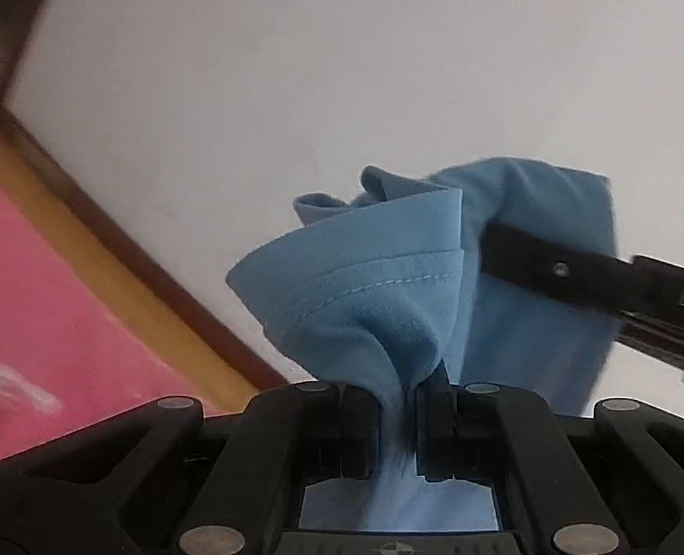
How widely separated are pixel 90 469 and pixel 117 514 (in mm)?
17

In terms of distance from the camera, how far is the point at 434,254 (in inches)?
4.81

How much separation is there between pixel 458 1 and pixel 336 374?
1.116m

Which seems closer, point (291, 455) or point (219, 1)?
point (291, 455)

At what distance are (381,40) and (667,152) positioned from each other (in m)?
0.583

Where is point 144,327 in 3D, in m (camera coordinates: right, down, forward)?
(-0.460, 0.123, 1.424)

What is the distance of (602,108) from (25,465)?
113.5 centimetres

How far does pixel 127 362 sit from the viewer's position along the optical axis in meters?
0.601

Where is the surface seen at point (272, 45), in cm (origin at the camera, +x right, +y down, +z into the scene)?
(-15.1, -47.6, 124.1)

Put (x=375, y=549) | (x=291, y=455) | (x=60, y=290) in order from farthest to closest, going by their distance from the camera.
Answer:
(x=60, y=290), (x=291, y=455), (x=375, y=549)

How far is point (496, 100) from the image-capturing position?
3.630 ft

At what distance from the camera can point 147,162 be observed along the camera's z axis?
57.17 inches

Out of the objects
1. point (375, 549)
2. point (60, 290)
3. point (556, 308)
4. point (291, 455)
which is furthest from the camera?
point (60, 290)

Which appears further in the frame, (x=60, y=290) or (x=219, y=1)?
(x=219, y=1)

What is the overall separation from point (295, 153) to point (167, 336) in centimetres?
53.2

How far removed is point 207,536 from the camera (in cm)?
6.7

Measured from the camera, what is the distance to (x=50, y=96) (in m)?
1.534

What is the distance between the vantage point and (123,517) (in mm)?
70

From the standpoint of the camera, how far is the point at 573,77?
103.9 cm

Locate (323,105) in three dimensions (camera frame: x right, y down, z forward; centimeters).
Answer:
(-4.1, -34.4, 123.7)

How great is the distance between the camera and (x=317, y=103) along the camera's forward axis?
123.9 centimetres

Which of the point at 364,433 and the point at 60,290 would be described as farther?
the point at 60,290

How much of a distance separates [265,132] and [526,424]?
49.89 inches
